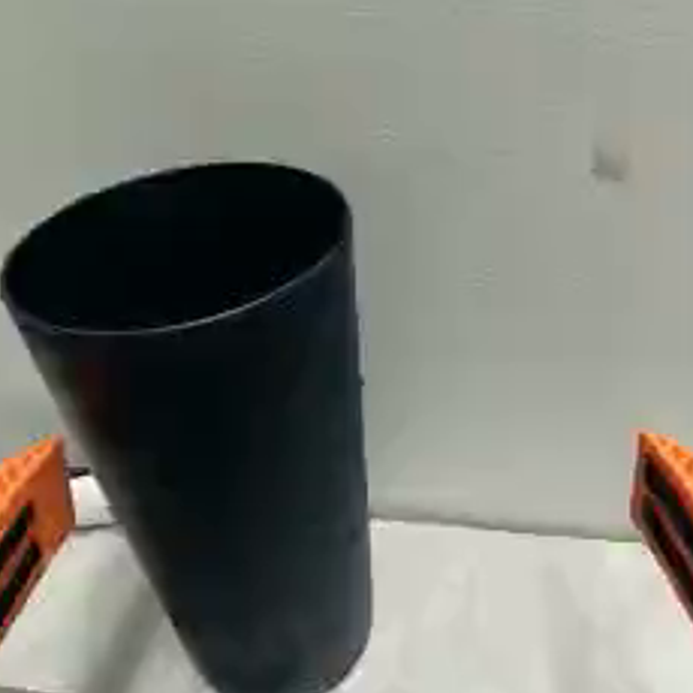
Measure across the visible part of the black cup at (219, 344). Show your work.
Actual size: about 17.0 cm
Opposite edges: (140, 179), (364, 647)
Size in the image = sqrt((364 - 140)^2 + (647 - 179)^2) = 519 px
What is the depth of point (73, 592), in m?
0.294
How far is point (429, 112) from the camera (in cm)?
21.0
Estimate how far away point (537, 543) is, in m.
0.285
